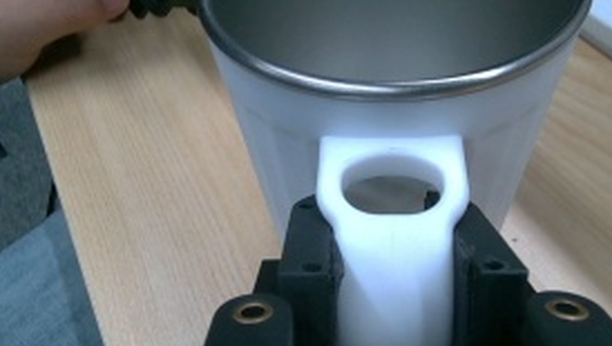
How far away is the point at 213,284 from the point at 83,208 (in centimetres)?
7.0

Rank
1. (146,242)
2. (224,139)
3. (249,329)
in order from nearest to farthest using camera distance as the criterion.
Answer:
(249,329) → (146,242) → (224,139)

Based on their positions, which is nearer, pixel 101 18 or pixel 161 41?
pixel 101 18

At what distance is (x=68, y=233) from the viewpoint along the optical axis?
25.1 cm

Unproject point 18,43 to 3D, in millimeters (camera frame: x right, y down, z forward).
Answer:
(-136, -61, 243)

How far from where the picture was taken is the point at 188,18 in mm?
283

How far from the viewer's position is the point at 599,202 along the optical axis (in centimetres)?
18.4

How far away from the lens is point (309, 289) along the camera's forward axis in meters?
0.07

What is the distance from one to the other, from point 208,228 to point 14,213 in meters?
0.95

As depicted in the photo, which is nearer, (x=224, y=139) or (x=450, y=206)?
(x=450, y=206)

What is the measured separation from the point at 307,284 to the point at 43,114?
8.88 inches

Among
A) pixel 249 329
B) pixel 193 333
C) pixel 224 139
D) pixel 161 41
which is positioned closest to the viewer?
pixel 249 329

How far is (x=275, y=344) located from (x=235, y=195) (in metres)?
0.15

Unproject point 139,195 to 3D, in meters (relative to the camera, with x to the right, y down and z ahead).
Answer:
(-0.070, 0.010, 0.212)

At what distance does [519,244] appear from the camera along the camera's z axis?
177mm

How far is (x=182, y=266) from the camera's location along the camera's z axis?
189 mm

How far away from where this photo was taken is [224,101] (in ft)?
0.79

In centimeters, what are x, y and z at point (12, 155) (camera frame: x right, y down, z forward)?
(-62.2, -3.7, 107.7)

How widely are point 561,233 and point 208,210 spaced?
14.0 centimetres

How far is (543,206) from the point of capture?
186 millimetres

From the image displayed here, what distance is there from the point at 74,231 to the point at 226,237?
6.4 cm

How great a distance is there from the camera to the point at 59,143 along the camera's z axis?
235 millimetres

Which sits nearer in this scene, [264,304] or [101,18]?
[264,304]
